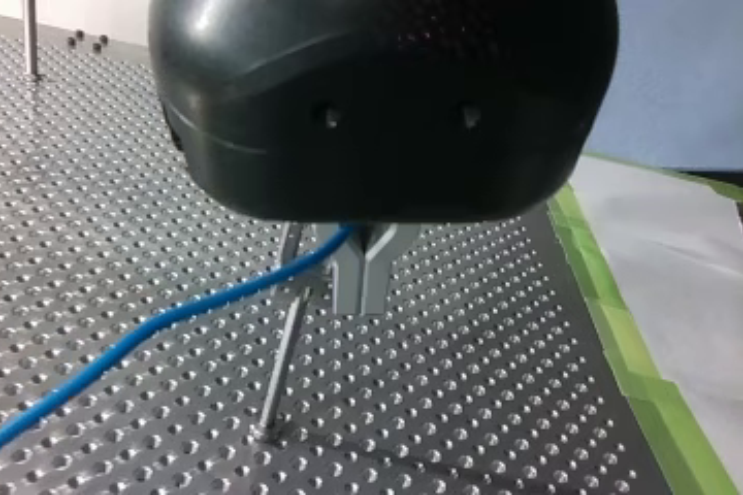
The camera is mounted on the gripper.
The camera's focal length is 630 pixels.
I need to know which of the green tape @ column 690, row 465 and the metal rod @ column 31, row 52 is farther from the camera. The metal rod is farther.
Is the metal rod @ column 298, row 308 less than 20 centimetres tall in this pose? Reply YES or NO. YES
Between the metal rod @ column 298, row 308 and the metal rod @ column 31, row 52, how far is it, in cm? ~50 centimetres
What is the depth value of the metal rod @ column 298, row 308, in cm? Roughly 30 centimetres.
